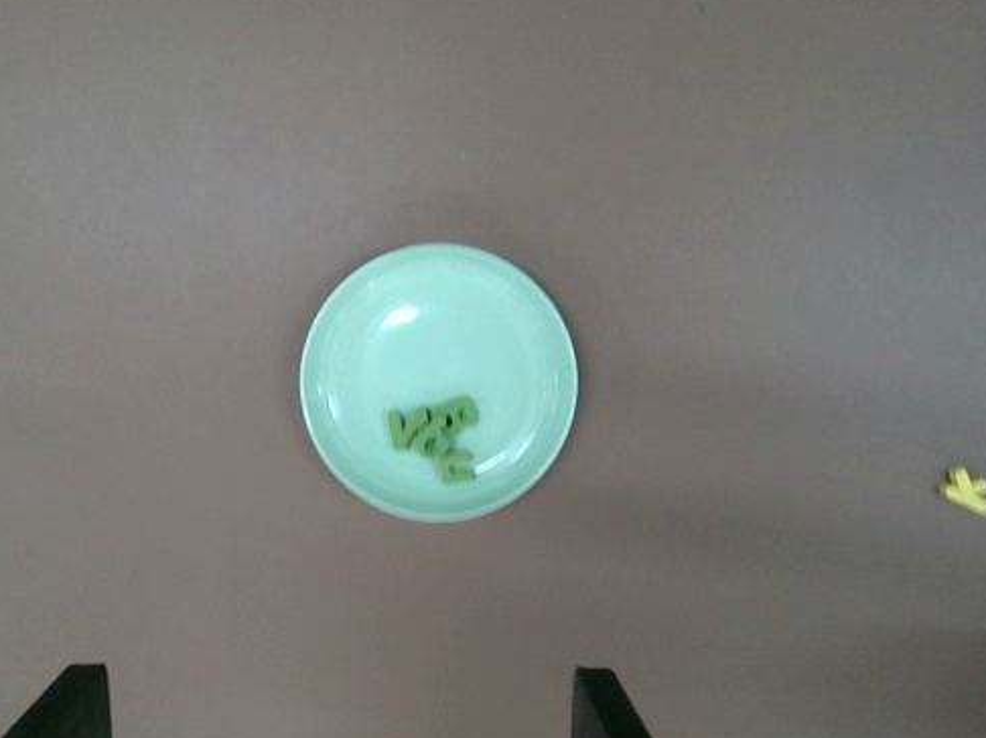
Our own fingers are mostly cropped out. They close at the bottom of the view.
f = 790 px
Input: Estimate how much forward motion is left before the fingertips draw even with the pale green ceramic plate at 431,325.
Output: about 0.428 meters
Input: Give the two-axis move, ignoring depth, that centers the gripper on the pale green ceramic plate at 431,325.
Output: right 0.040 meters; up 0.092 meters
